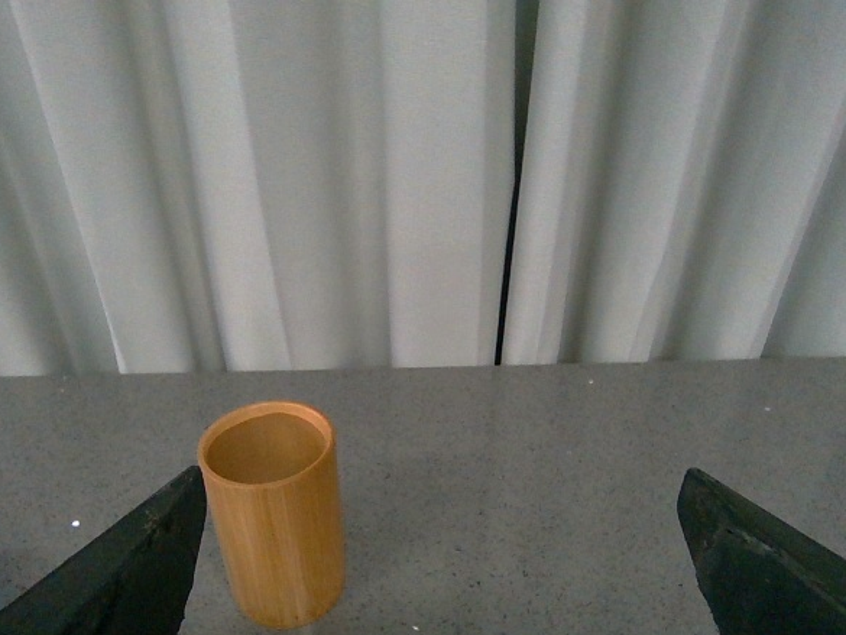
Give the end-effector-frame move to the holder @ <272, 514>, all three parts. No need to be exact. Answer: 70 mm left, 165 mm down and 154 mm forward
